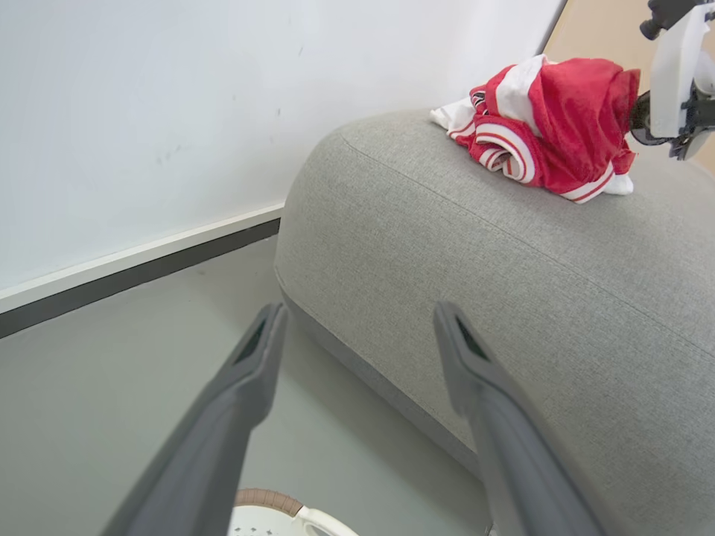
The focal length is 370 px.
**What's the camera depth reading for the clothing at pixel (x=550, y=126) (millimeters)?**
321

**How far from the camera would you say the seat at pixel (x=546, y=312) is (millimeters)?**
306

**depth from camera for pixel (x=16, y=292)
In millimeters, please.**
428

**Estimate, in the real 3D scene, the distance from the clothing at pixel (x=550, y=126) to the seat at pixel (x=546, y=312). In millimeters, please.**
163

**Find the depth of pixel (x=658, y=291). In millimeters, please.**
294

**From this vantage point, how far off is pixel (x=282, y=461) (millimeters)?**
430

